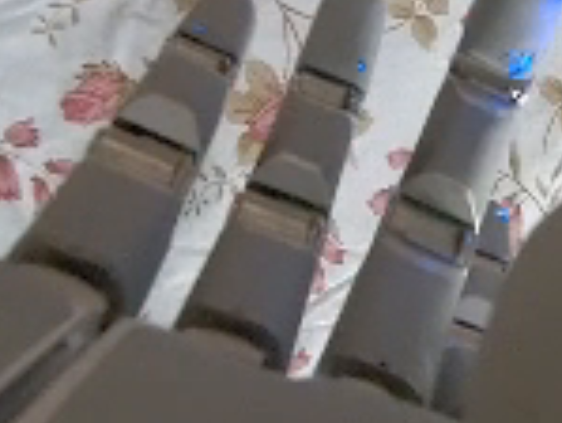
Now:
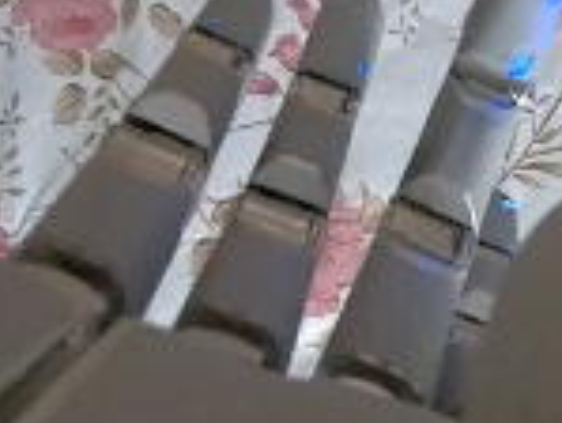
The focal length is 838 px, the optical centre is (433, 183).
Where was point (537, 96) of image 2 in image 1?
out of view
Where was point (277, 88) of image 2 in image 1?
out of view
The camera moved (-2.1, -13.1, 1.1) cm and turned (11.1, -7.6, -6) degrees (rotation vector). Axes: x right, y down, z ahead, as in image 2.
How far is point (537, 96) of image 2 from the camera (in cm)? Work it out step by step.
Match in image 1: out of view, so can't triangulate
Depth by eye ≈ 53.0 cm
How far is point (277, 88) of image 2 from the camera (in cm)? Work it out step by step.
Match in image 1: out of view, so can't triangulate
Depth by eye ≈ 51.0 cm
